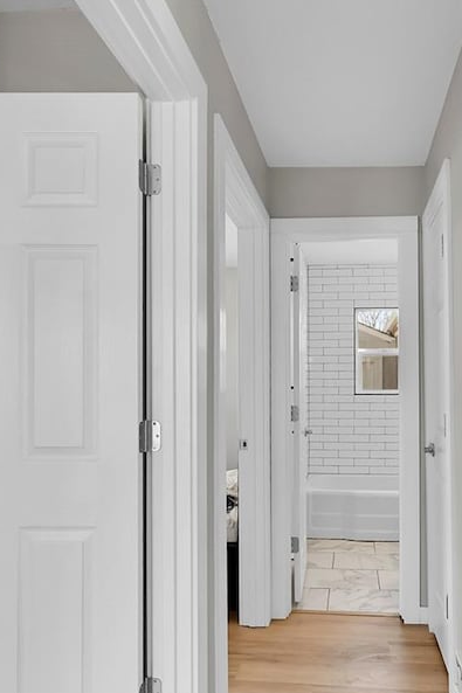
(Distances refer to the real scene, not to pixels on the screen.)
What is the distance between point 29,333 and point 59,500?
0.47 metres

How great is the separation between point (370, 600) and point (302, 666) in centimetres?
108

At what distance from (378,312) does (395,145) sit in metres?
2.98

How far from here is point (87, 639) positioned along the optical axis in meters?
2.00

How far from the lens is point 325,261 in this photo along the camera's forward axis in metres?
6.37

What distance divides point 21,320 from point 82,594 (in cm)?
78

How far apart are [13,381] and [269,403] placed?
79.3 inches

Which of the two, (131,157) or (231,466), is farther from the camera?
(231,466)

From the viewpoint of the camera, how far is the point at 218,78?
2.51m

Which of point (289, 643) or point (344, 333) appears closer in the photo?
point (289, 643)

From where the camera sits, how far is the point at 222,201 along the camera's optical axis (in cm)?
253

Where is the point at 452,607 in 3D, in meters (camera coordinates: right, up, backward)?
(0.87, -1.02, -2.76)

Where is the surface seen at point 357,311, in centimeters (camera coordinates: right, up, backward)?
(115, 32, -646)

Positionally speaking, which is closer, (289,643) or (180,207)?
(180,207)

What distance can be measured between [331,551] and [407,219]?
272 cm

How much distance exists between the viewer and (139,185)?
2.04 metres

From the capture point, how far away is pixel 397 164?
3.89m

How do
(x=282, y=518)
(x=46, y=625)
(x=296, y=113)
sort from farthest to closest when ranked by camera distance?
1. (x=282, y=518)
2. (x=296, y=113)
3. (x=46, y=625)

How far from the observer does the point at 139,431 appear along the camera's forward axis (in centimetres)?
202

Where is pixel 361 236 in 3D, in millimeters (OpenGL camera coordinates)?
(724, 606, -3930)

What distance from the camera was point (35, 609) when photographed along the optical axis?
201cm

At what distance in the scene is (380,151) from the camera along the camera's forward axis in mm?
3694

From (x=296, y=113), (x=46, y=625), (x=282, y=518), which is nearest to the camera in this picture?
(x=46, y=625)
